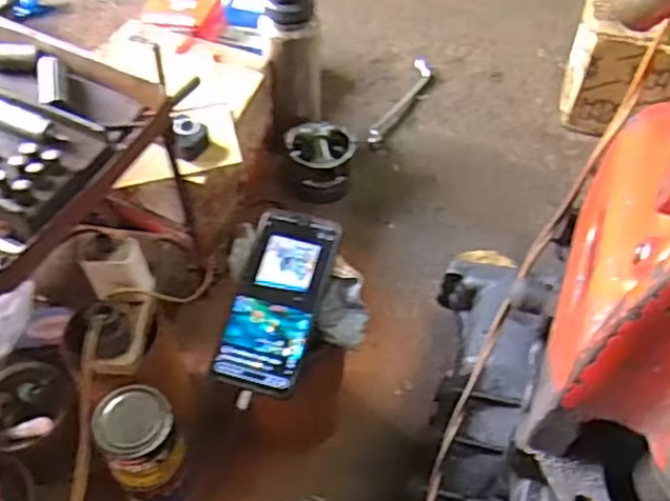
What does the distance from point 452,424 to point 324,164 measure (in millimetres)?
454

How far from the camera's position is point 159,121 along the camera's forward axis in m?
0.539

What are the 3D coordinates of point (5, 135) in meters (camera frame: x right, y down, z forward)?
(-0.240, -0.084, 0.508)

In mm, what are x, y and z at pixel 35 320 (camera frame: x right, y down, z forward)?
(-343, 80, 796)

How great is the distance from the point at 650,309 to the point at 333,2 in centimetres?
110.2

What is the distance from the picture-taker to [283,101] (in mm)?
994

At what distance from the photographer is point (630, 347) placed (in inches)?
12.77

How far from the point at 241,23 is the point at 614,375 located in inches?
35.89

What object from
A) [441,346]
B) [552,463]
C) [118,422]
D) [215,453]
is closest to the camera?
[552,463]

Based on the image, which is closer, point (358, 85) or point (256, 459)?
point (256, 459)

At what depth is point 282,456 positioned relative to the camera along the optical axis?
749 mm

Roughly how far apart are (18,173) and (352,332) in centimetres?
29.8

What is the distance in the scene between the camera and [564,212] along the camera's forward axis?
1.843 ft

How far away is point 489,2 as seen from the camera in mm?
1298

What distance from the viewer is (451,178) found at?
102.6 centimetres

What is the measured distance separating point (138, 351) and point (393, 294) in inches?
14.09

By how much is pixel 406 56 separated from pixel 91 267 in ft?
2.500

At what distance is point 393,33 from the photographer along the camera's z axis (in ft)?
4.066

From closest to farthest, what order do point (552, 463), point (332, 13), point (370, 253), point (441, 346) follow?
point (552, 463) → point (441, 346) → point (370, 253) → point (332, 13)

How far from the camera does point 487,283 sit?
0.768 meters

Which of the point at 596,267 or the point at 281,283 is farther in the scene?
the point at 281,283

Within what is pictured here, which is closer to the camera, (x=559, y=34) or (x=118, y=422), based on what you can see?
(x=118, y=422)

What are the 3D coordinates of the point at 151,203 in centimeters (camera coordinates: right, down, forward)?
(-23.0, -5.9, 87.2)
